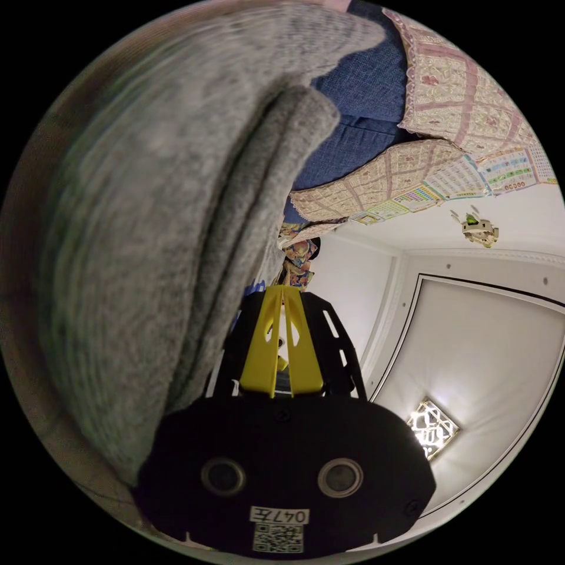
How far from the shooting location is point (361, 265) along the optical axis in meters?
4.364

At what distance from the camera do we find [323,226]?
6.937 ft

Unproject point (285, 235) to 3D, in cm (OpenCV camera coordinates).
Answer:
(-1.1, -66.0, 201.9)

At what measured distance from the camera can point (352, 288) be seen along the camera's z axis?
14.626 ft

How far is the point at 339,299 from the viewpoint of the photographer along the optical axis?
449.3cm

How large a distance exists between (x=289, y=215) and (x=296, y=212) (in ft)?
0.480

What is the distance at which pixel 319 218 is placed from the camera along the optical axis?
160.2cm

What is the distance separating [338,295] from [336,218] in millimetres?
3126

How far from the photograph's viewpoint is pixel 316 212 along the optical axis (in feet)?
4.676

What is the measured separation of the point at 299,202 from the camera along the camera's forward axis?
46.65 inches

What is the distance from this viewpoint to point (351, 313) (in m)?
4.562

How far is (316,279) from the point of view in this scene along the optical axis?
436.6 centimetres

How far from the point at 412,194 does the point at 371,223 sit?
1504 mm

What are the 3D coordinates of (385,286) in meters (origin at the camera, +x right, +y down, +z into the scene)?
(3.028, -0.035, 4.471)

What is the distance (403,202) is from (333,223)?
107.7cm

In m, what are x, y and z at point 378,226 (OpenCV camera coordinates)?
(1.893, -1.259, 2.922)
